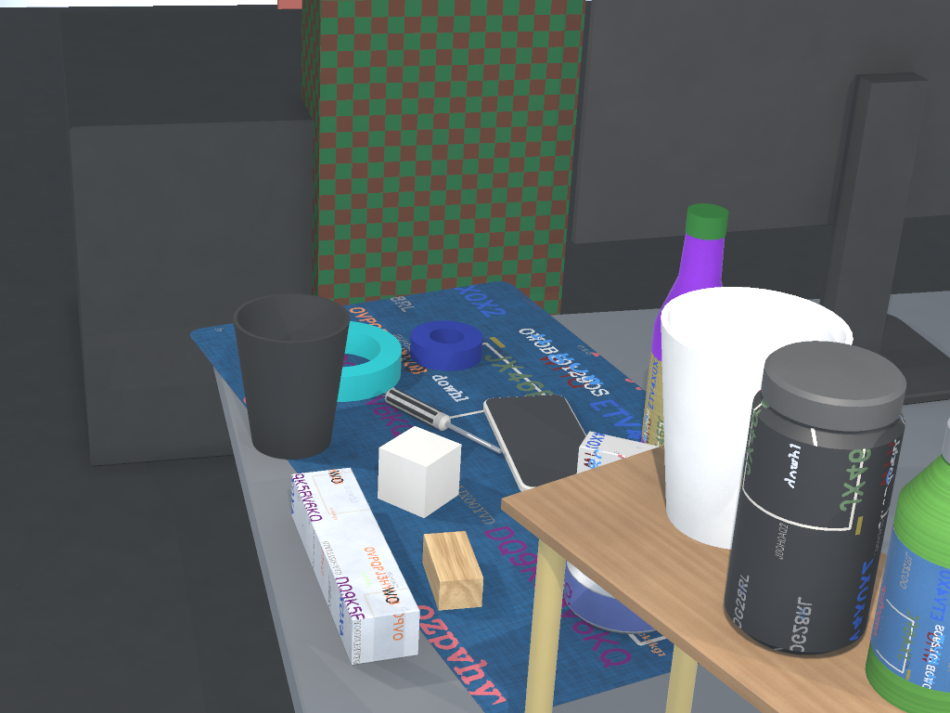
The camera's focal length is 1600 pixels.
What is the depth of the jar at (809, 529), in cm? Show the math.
Actual size ≈ 13.4 cm
Endpoints: (789, 653), (840, 342)
Apparent size = sqrt((840 - 789)^2 + (653 - 342)^2) = 315 px
Distance = focal length * actual size / apparent size = 1600 * 13.4 / 315 = 68.1 cm
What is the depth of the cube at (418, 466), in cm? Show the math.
Actual size ≈ 6.7 cm
Endpoints: (416, 514), (421, 429)
Apparent size = sqrt((421 - 416)^2 + (514 - 429)^2) = 85 px
Distance = focal length * actual size / apparent size = 1600 * 6.7 / 85 = 126.1 cm
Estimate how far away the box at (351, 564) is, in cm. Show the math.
Actual size ≈ 5.5 cm
Endpoints: (317, 579), (389, 550)
Apparent size = sqrt((389 - 317)^2 + (579 - 550)^2) = 78 px
Distance = focal length * actual size / apparent size = 1600 * 5.5 / 78 = 112.8 cm
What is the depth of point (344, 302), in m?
2.652
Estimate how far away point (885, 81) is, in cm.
133.0
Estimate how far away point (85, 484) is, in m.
2.694
